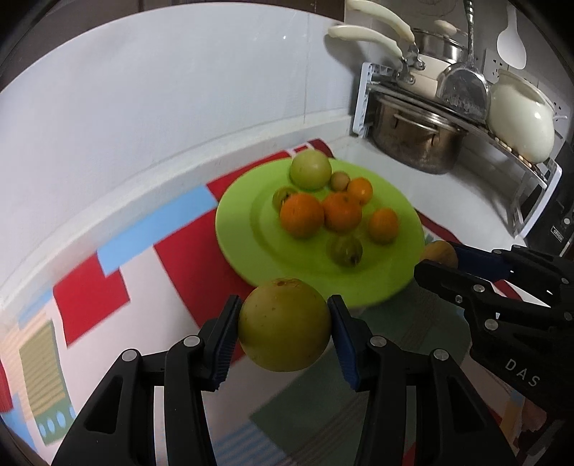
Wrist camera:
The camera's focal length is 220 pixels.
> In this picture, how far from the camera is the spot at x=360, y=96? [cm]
33.1cm
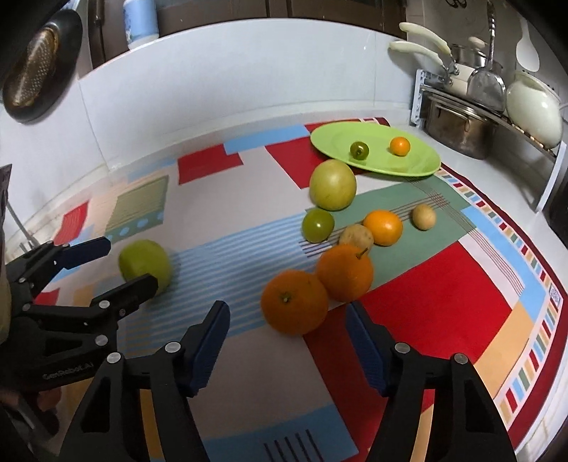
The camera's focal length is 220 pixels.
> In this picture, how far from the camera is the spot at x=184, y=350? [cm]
6.9cm
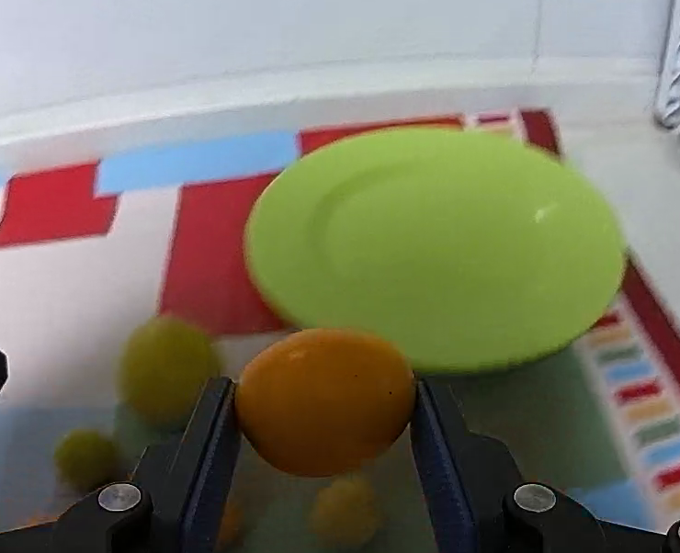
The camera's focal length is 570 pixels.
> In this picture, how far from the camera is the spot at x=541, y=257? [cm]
31.2cm
